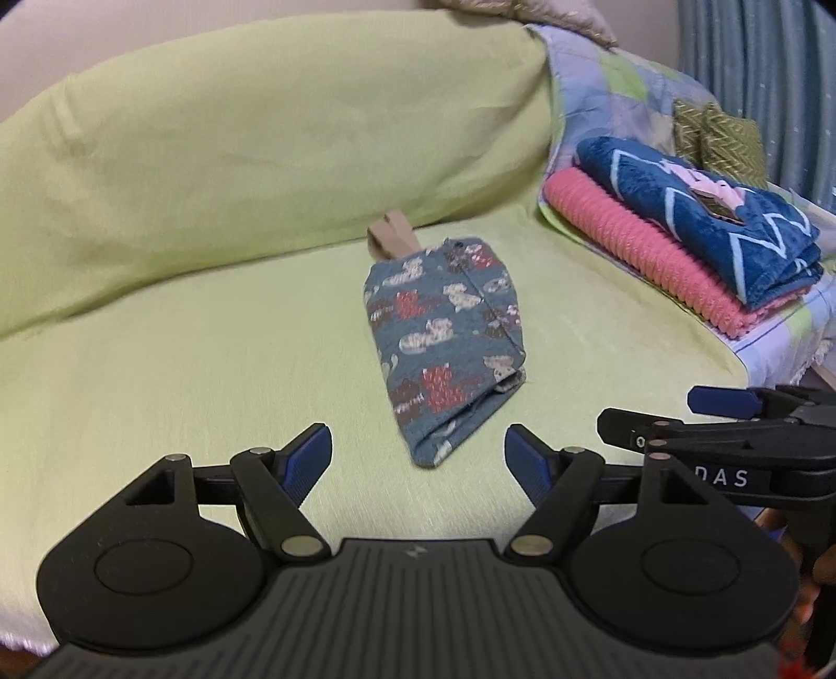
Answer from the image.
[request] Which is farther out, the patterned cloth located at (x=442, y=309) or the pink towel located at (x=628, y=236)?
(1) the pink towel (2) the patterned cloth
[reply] 1
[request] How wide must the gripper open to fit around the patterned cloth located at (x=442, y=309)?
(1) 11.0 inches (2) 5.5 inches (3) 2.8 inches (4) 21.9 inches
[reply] 2
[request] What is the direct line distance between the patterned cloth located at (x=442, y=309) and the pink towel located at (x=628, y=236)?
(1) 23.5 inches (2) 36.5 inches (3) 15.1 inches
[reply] 3
